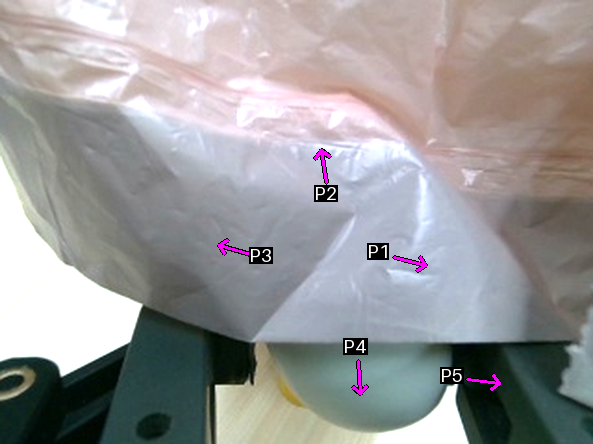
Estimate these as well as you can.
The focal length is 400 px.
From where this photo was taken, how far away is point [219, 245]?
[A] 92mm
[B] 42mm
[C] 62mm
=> C
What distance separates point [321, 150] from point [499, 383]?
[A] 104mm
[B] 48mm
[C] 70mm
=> B
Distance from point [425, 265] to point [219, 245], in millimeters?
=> 32mm
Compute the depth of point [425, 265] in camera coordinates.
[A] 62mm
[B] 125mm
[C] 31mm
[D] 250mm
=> A
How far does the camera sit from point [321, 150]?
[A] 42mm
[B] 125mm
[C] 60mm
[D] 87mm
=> C
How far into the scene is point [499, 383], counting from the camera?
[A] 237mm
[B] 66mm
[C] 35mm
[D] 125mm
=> B
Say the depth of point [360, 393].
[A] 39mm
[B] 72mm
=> B
